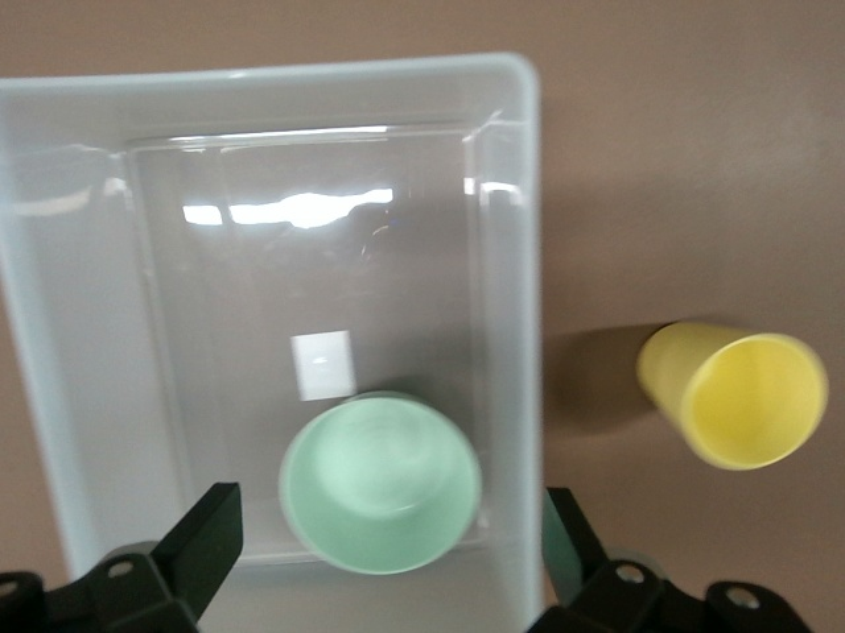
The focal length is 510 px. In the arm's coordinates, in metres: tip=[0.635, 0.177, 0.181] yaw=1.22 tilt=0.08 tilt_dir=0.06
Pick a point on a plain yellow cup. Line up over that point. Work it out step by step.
Plain yellow cup: at (740, 394)
Where the gripper would land: (402, 368)
Gap right in the image ≈ 0.221 m
Gap up in the image ≈ -0.018 m
Image right, in the arm's axes = (cos(yaw), sin(yaw)) = (cos(1.22), sin(1.22)) = (0.344, 0.939)
Image up, in the arm's axes = (-sin(yaw), cos(yaw)) = (-0.939, 0.344)
Move = gap right * image right + gap up * image up = 0.221 * (0.344, 0.939) + (-0.018) * (-0.939, 0.344) = (0.093, 0.201) m
Goal = tip + move = (0.635, 0.177) + (0.093, 0.201) = (0.728, 0.378) m
Distance to move = sqrt(0.093^2 + 0.201^2) = 0.221 m
Lined up before moving (within 0.02 m)? 0.221 >= 0.02, so no
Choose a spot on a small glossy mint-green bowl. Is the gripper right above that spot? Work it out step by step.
Small glossy mint-green bowl: at (380, 483)
Where the gripper would land: (402, 368)
Gap right in the image ≈ -0.018 m
Gap up in the image ≈ -0.085 m
Image right, in the arm's axes = (cos(yaw), sin(yaw)) = (cos(1.22), sin(1.22)) = (0.344, 0.939)
Image up, in the arm's axes = (-sin(yaw), cos(yaw)) = (-0.939, 0.344)
Move = gap right * image right + gap up * image up = -0.018 * (0.344, 0.939) + (-0.085) * (-0.939, 0.344) = (0.074, -0.046) m
Goal = tip + move = (0.635, 0.177) + (0.074, -0.046) = (0.709, 0.131) m
Distance to move = sqrt(0.074^2 + (-0.046)^2) = 0.087 m
Lined up (within 0.02 m)? 0.087 >= 0.02, so no
